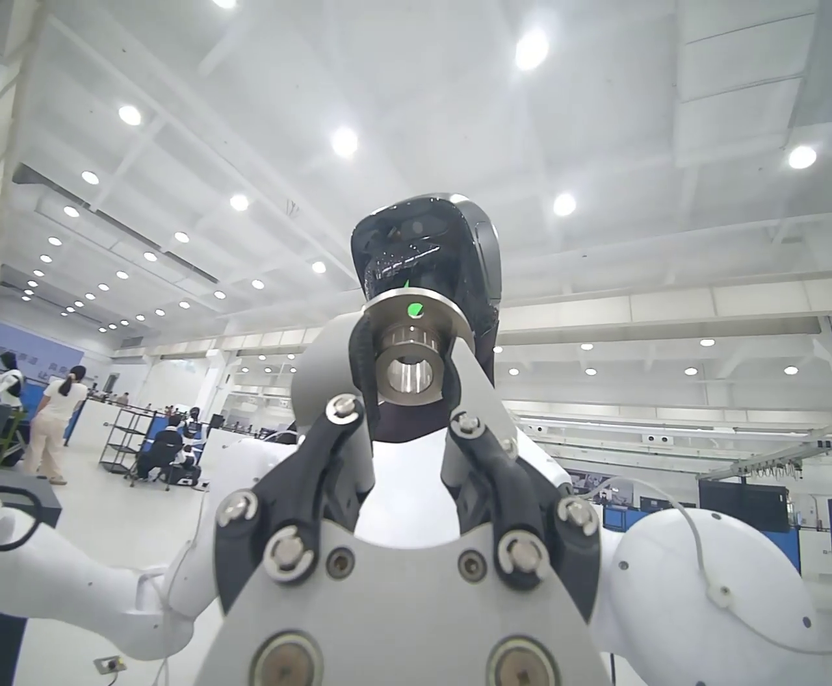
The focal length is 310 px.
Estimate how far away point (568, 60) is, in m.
2.14
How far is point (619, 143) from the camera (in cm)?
255.3
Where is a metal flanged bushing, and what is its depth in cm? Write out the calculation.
Pixel: (414, 325)
Endpoints: (412, 288), (432, 401)
Size in the image = sqrt((432 - 412)^2 + (401 - 288)^2) = 115 px
Physical size: about 5.2 cm
Distance from the camera = focal length * physical size / size in the image = 310 * 5.2 / 115 = 14.0 cm
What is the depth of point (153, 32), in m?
2.42
